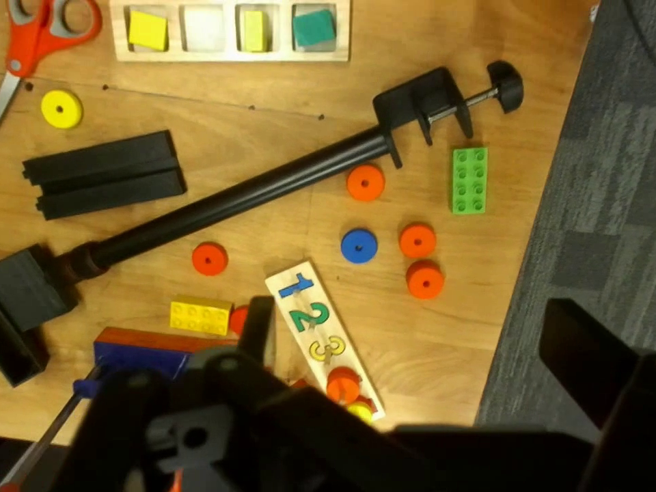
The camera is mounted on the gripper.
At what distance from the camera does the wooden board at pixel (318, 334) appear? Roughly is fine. I'd estimate 56 cm.
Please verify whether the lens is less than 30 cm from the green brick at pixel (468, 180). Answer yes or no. No.
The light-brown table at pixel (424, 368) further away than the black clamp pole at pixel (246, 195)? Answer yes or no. Yes.
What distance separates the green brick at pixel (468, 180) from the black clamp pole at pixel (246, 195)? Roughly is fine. Close to 21 cm.
